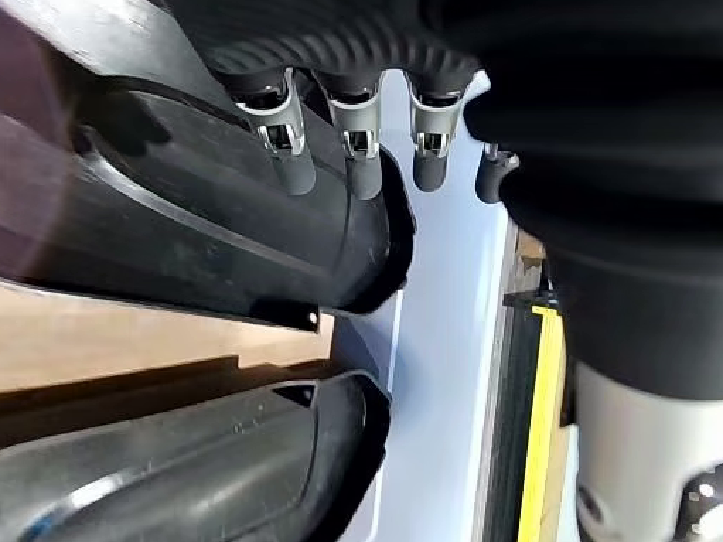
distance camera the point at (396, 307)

Approximately 38.9 cm.

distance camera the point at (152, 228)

Approximately 23.2 cm.

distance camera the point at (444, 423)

Approximately 37.8 cm.

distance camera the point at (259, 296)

Approximately 28.4 cm.

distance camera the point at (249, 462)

Approximately 30.0 cm.

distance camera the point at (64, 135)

Approximately 20.0 cm.

